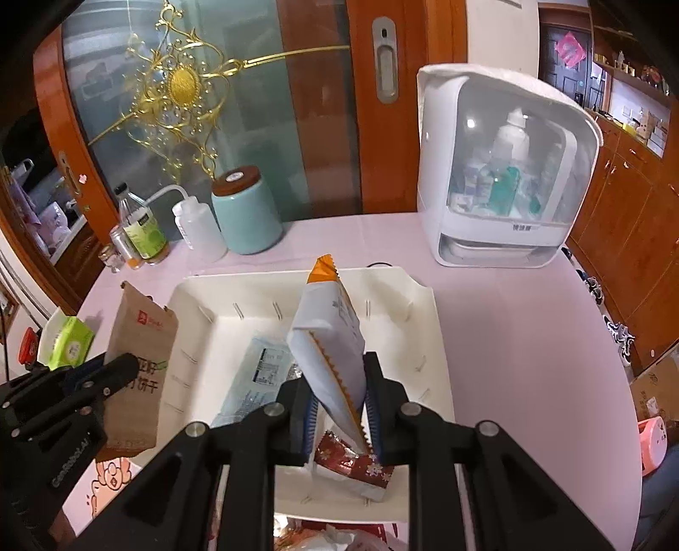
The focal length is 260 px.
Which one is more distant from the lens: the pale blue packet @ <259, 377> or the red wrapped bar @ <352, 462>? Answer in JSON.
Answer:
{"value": "pale blue packet"}
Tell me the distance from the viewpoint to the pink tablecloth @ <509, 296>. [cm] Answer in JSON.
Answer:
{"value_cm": 34.0}
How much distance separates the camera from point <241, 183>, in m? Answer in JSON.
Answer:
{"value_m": 0.361}
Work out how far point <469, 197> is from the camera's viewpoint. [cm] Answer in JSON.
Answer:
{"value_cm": 29.3}
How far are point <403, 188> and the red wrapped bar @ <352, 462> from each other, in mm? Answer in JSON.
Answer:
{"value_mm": 466}
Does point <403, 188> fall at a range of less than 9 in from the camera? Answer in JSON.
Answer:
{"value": false}
